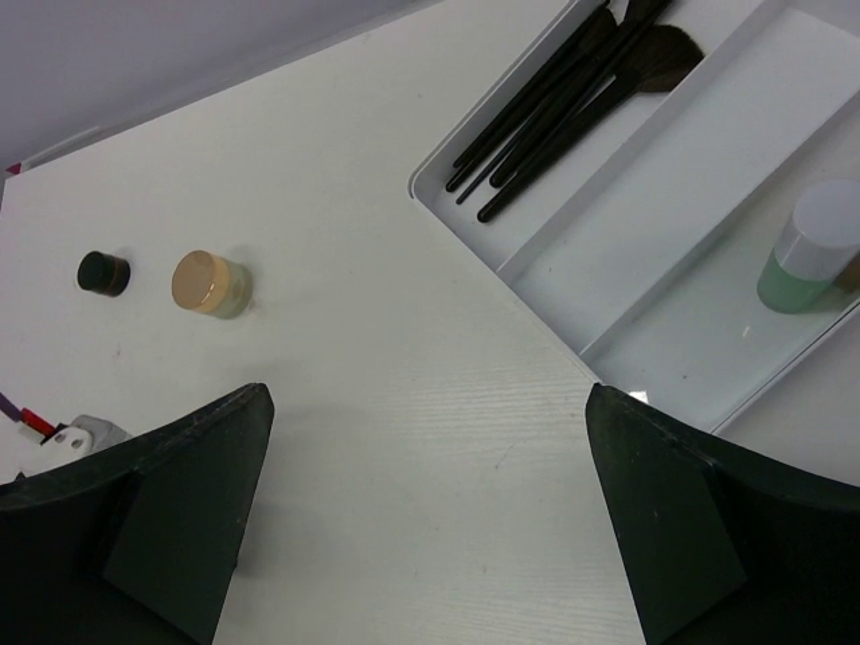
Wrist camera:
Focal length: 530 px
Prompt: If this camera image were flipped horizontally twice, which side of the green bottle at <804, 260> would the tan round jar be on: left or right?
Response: left

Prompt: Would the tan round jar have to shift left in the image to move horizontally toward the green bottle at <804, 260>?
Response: no

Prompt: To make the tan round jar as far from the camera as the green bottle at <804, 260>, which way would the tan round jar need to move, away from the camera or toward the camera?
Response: toward the camera

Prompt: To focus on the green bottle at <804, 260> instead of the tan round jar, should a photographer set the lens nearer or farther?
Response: nearer

